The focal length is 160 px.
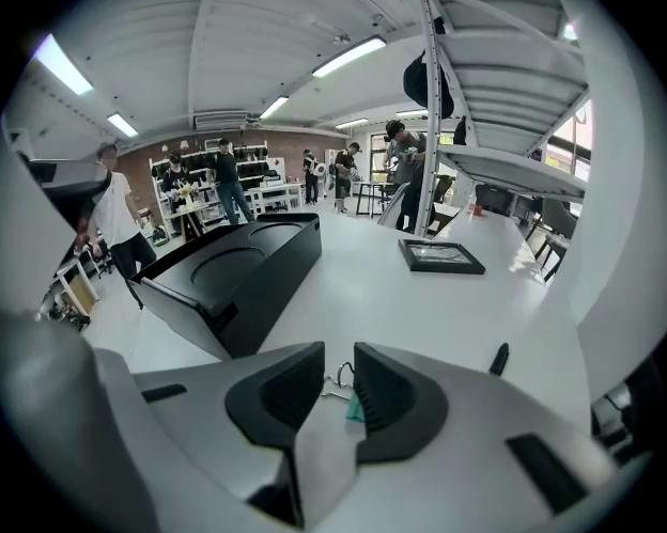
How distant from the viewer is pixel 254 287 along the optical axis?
13.8cm

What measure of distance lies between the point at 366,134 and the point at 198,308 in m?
6.099

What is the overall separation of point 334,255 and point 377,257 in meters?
0.085

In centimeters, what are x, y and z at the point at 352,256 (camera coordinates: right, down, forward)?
(3.6, -1.9, 30.7)

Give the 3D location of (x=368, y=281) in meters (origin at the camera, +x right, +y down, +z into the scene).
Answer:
(0.053, 0.023, 0.239)

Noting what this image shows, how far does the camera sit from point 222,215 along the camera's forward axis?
12.242 feet

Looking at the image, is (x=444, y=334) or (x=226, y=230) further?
(x=226, y=230)

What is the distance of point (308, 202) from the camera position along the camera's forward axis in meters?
4.811

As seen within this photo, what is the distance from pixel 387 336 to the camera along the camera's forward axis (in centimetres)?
15.4

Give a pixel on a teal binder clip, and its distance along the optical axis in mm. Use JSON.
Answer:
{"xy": [352, 407], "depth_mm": 97}

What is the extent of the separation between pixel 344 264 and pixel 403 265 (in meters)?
0.106

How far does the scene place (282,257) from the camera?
0.596 ft

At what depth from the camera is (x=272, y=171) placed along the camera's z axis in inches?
155.83

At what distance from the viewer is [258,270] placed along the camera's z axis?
14.1 cm

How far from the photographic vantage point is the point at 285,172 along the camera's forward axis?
4.535 meters

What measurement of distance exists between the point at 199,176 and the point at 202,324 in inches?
192.64

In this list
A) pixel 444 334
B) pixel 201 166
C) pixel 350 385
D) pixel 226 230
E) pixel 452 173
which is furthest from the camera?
pixel 452 173
